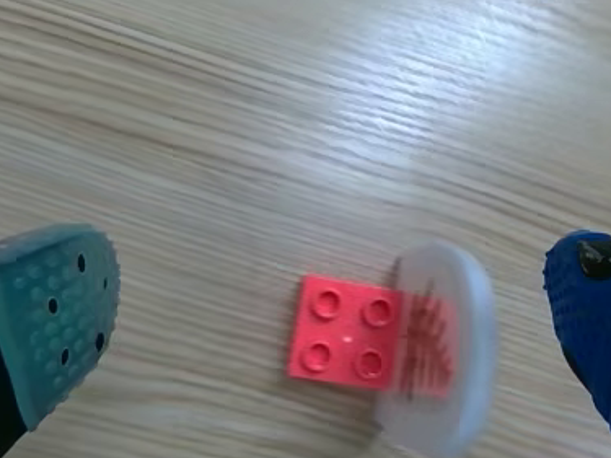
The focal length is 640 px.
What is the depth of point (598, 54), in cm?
26.4
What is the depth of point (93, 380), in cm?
21.0
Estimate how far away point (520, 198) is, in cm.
25.0
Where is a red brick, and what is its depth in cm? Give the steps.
Position in the image: (344, 331)
Edge pixels: (337, 385), (352, 282)
Size in the image = √((352 - 337)² + (385 - 282)²) = 104 px
Physical size ≈ 3.4 cm
Distance = focal length · physical size / size in the image = 640 · 3.4 / 104 = 20.9 cm
